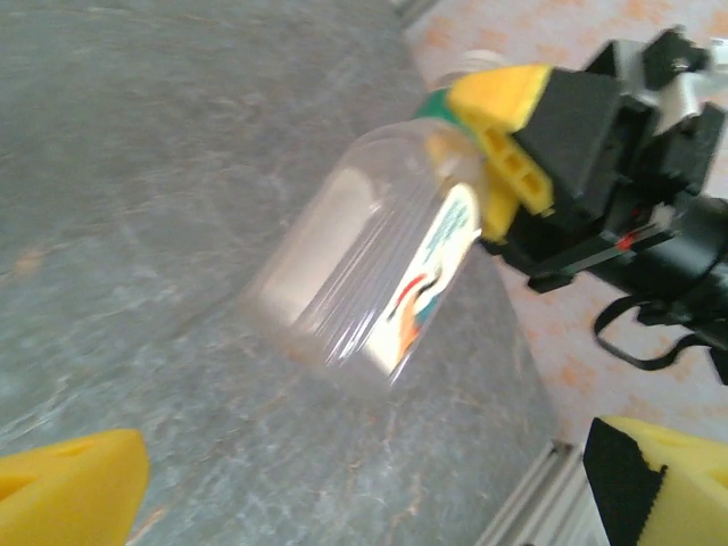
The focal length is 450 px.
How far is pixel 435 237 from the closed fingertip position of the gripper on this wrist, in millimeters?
92

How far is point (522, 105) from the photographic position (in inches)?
6.96

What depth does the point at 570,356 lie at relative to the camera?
2.091 ft

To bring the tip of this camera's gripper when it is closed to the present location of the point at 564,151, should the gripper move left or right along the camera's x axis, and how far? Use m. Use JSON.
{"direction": "right", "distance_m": 0.080}

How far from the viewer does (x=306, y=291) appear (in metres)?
0.152

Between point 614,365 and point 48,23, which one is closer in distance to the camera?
point 48,23

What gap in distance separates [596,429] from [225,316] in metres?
0.289

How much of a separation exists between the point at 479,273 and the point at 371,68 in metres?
0.311

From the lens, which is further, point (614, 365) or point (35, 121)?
point (614, 365)

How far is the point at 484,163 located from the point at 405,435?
307 mm

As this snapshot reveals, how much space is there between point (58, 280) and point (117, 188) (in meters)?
0.077

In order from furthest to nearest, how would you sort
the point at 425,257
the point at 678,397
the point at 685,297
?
1. the point at 678,397
2. the point at 685,297
3. the point at 425,257

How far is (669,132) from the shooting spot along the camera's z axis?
0.179m

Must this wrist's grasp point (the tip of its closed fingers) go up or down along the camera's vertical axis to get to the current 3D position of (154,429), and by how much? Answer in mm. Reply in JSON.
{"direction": "down", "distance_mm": 63}

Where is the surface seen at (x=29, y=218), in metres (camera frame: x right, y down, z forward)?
(-0.199, -0.033, 0.267)

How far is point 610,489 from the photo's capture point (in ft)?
0.277

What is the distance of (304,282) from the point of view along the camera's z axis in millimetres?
154

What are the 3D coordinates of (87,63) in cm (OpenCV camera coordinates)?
(-19.7, -15.3, 32.2)

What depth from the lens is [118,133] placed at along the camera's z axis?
322 millimetres

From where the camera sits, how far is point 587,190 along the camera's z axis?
6.90 inches

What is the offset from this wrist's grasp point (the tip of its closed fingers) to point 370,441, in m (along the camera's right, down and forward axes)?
(0.009, 0.114, 0.301)

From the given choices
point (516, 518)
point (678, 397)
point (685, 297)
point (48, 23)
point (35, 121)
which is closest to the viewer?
point (685, 297)

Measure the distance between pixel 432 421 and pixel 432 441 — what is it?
0.020 metres

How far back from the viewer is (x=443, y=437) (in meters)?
0.463

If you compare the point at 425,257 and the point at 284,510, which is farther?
the point at 284,510

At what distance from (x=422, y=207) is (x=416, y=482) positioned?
337 mm

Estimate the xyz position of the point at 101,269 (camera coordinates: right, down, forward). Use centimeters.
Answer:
(-16.5, -0.3, 28.6)
